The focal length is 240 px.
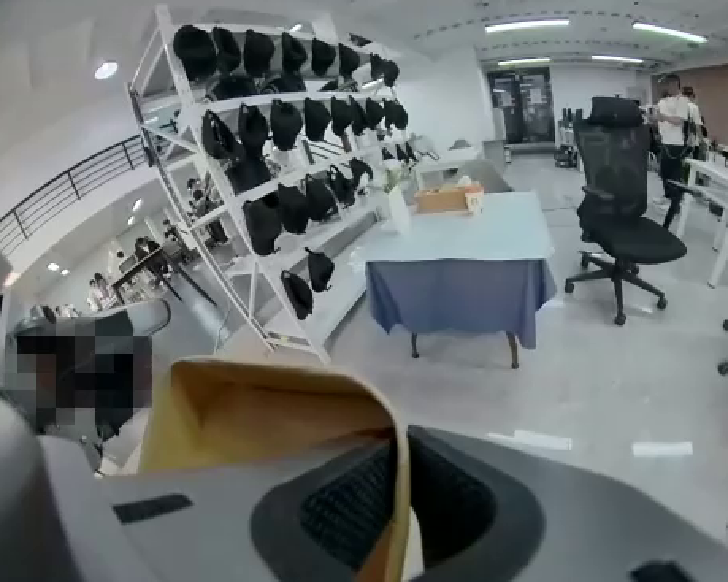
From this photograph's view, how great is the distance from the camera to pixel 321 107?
1.216 meters

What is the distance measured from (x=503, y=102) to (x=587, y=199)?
5.668 m

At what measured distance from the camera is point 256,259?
110.7 centimetres

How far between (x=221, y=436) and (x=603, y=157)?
1854 millimetres

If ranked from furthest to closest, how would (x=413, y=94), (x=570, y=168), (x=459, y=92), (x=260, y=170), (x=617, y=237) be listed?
(x=413, y=94) > (x=459, y=92) > (x=570, y=168) > (x=260, y=170) > (x=617, y=237)

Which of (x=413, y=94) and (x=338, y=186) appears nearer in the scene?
(x=338, y=186)

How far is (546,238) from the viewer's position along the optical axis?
61.5 cm

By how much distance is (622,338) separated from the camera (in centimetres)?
81.1

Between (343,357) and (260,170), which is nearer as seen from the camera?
(260,170)

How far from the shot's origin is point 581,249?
151.5 cm

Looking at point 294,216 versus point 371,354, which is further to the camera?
point 371,354

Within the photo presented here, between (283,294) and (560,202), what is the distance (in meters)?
3.361

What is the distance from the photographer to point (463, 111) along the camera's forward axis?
174.42 inches

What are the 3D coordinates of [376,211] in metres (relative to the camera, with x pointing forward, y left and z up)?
(3.015, -0.146, 1.015)

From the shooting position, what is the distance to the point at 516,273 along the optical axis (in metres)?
0.663

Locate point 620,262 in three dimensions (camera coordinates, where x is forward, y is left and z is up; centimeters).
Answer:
(94.8, -151.3, 21.2)

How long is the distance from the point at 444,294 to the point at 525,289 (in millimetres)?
294

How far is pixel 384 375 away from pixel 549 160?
6.629 meters

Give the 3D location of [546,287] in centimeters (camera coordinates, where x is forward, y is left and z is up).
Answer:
(63.7, -58.2, 2.0)

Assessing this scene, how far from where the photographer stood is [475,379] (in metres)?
1.037

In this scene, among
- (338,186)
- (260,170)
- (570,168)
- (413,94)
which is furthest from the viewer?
(413,94)

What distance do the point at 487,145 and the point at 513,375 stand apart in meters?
4.925

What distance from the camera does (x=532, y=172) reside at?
392.5cm
